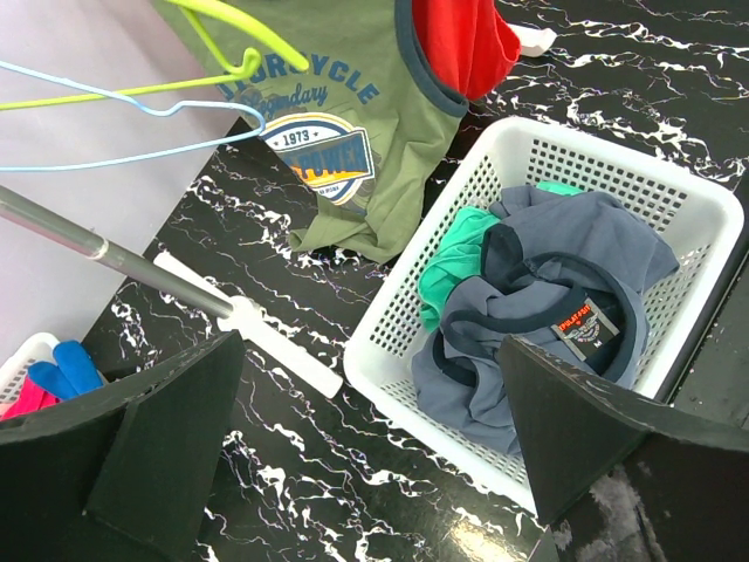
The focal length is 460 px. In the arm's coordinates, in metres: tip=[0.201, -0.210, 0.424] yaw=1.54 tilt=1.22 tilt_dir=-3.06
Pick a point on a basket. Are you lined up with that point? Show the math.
Basket: pixel (695, 213)
Going straight down, the gripper lands at: (470, 412)
Offset right in the picture ≈ 0.229 m
Offset up in the picture ≈ 0.182 m
Picture right, in the arm's axes = (cos(yaw), sin(yaw)) = (cos(1.54), sin(1.54)) = (0.031, 1.000)
Picture up, in the arm's axes = (-sin(yaw), cos(yaw)) = (-1.000, 0.031)
Move = offset right × picture right + offset up × picture up = 0.229 × (0.031, 1.000) + 0.182 × (-1.000, 0.031) = (-0.175, 0.235) m
Goal = tip + move = (0.201, -0.210) + (-0.175, 0.235) = (0.026, 0.025) m
Distance to move = √((-0.175)² + 0.235²) = 0.293 m
Lined up (within 0.02 m)? 0.293 ≥ 0.02, so no
